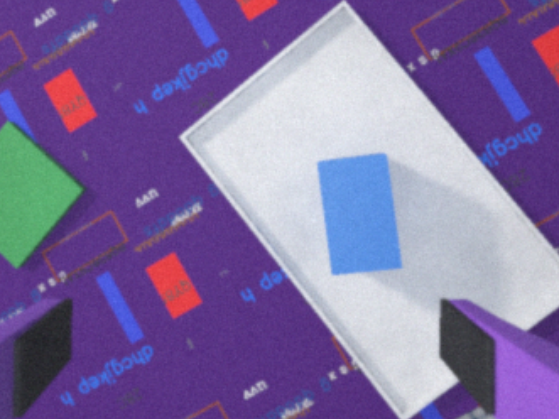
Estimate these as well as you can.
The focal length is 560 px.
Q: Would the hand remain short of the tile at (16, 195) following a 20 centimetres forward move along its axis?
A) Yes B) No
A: A
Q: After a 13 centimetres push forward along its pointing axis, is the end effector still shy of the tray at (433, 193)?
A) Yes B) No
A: A
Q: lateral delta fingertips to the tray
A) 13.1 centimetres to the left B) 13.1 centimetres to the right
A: B
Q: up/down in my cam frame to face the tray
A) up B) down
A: A
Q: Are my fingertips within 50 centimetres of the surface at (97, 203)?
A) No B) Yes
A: B
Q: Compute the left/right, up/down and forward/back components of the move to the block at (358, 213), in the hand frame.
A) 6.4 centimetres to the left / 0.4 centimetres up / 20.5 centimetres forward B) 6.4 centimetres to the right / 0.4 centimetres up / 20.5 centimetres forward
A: B
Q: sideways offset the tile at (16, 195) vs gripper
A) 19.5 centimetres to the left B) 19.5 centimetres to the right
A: A
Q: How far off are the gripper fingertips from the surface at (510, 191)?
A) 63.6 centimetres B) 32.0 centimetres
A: B
